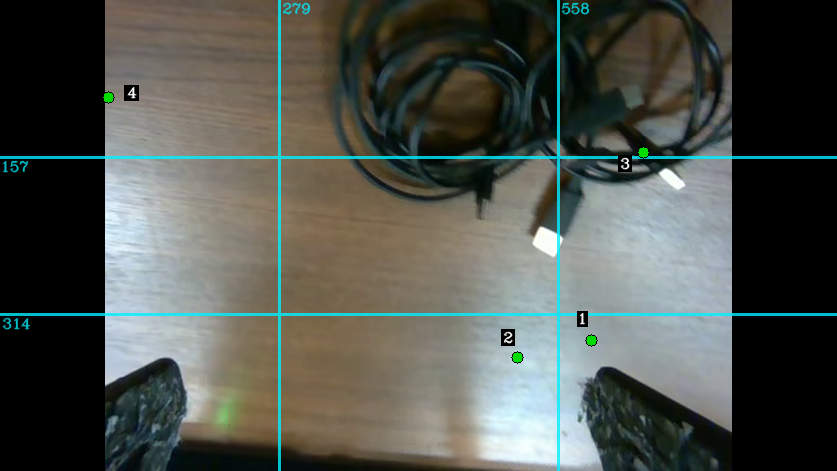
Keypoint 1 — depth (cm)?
around 29.1 cm
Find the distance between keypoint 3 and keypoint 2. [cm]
around 16.2 cm
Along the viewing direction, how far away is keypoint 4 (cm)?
around 19.2 cm
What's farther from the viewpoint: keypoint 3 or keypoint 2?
keypoint 2
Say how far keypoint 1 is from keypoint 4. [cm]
around 31.3 cm
